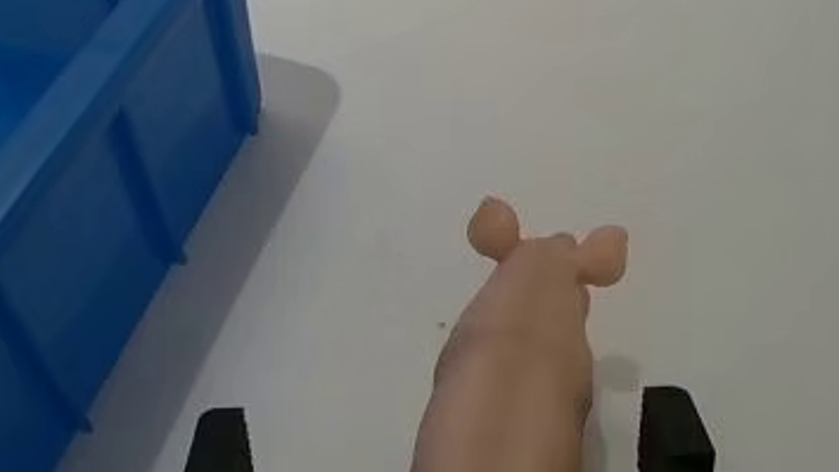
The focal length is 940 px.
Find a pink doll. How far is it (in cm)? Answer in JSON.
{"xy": [515, 383], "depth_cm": 15.4}
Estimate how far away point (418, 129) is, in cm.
26.1
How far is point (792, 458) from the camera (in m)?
0.192
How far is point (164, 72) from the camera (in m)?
0.199
